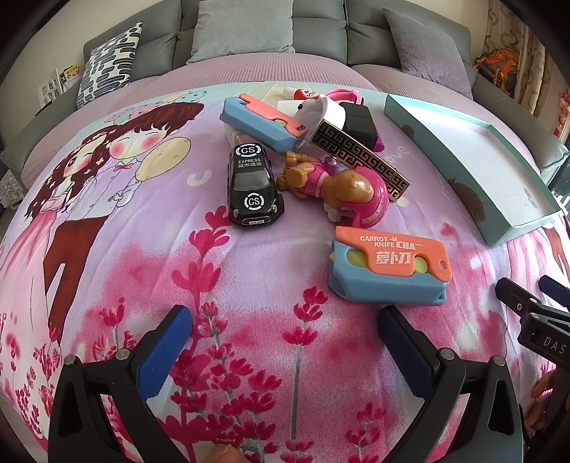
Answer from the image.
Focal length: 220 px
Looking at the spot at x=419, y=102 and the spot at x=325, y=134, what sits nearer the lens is the spot at x=325, y=134.
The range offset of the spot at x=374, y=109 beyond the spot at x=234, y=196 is twelve centimetres.
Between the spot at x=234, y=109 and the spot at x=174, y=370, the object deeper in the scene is the spot at x=234, y=109.
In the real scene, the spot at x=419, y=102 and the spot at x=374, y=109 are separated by eight centimetres, point to point.
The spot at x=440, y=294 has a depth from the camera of nine centimetres.
